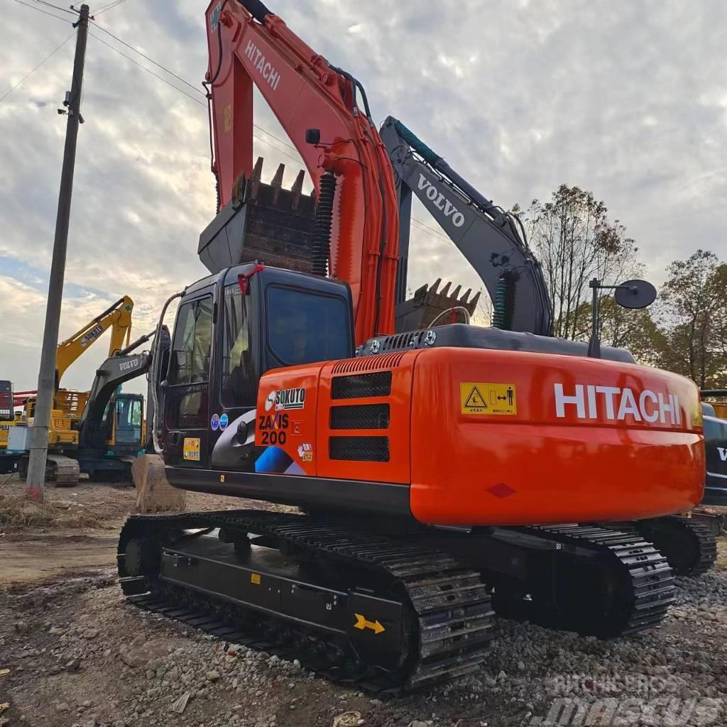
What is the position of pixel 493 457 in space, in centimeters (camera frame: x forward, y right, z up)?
(310, 60, -43)

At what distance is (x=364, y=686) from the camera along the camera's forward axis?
11.3 ft

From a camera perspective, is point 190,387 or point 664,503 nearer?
point 664,503

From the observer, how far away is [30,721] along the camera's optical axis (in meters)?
3.50

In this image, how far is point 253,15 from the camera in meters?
7.46

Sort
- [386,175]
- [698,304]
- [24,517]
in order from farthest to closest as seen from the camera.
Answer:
[698,304] > [24,517] > [386,175]

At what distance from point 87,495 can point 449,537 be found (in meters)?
11.8

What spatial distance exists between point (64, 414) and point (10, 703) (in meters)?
15.2

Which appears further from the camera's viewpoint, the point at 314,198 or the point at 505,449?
the point at 314,198

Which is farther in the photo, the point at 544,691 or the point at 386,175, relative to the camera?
the point at 386,175

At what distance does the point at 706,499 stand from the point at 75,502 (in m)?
11.0

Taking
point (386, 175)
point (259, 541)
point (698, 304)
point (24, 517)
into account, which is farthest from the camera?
point (698, 304)

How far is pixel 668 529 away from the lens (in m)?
7.36

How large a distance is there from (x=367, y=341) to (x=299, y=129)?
326 centimetres

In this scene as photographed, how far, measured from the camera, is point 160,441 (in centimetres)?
523

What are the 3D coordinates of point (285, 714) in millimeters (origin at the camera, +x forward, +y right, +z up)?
(3395, -392, -1769)

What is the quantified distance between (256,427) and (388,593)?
51.4 inches

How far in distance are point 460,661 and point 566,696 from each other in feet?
2.24

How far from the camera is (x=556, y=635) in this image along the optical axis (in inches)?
183

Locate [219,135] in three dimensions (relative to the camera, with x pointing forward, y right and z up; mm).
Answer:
(8148, -1739, 2761)

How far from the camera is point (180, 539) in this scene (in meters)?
5.39

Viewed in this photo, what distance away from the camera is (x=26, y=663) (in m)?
4.26

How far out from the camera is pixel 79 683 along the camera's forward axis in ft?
12.9
